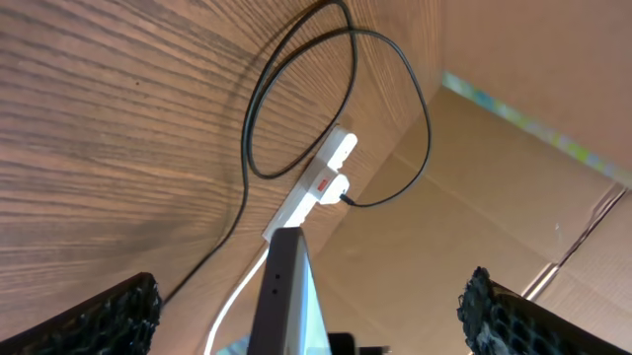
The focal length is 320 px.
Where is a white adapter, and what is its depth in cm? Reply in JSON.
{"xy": [321, 185], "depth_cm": 44.4}
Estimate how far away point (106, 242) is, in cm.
25.3
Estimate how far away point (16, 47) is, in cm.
14.2
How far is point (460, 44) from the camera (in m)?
0.592
